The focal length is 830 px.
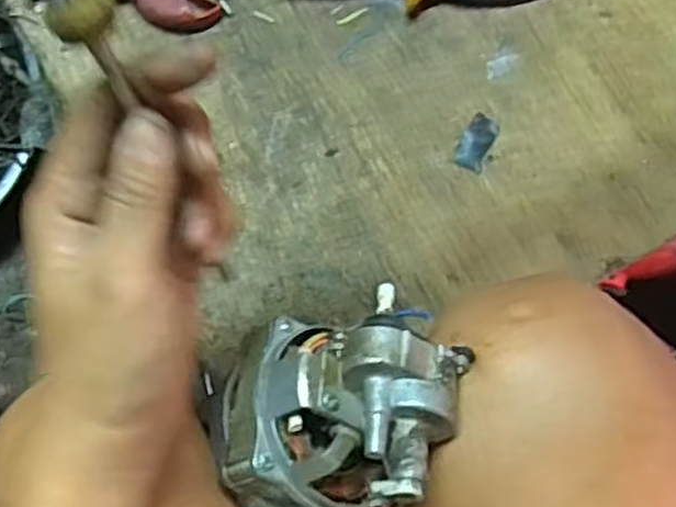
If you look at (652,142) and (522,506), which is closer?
(522,506)

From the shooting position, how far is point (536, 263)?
0.455 metres

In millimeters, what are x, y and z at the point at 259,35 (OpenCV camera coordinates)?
(-46, -126, 470)

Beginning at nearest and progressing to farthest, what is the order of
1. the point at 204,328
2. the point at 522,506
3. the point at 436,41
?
the point at 522,506 < the point at 204,328 < the point at 436,41

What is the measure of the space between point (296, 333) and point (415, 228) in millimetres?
115

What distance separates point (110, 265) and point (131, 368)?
3.4cm

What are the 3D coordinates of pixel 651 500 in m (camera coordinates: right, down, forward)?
(0.117, 0.092, 0.328)

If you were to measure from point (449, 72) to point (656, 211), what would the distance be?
13.4 cm

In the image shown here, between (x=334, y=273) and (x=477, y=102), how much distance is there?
127mm

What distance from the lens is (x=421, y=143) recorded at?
18.27 inches

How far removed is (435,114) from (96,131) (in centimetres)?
25.3

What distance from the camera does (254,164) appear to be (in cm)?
45.5

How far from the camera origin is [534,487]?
32.7 centimetres

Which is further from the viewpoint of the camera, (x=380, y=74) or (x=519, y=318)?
(x=380, y=74)

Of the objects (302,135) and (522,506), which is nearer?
(522,506)

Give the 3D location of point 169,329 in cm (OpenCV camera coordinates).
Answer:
(-5.4, 2.4, 26.1)

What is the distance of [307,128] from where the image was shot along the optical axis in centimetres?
46.1

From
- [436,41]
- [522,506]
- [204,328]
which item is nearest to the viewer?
[522,506]

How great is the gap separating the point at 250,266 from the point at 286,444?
0.130 metres

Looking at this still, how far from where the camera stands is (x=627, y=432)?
0.329 m

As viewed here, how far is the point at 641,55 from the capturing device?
482 mm

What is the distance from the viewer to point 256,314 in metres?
0.439

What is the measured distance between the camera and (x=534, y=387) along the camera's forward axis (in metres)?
0.330
